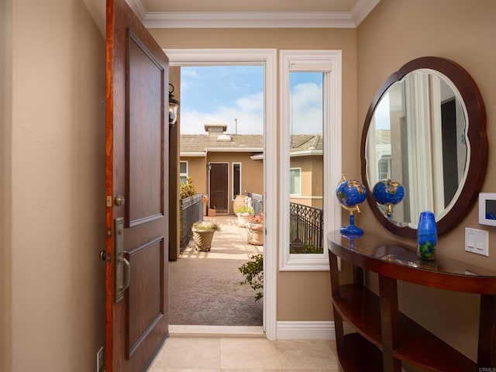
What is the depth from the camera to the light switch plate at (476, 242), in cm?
137.3
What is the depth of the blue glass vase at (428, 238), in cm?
140.8
